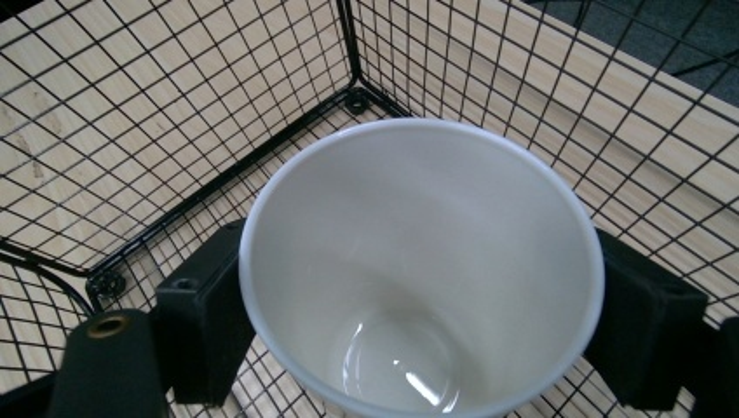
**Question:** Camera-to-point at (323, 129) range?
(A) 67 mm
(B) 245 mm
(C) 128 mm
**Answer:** B

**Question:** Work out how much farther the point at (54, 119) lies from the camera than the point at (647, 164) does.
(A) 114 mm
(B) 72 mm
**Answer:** B

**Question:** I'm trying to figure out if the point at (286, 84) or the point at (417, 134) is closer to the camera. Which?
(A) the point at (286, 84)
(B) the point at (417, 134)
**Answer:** B

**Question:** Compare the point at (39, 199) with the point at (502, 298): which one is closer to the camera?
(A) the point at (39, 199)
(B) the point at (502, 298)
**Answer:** B

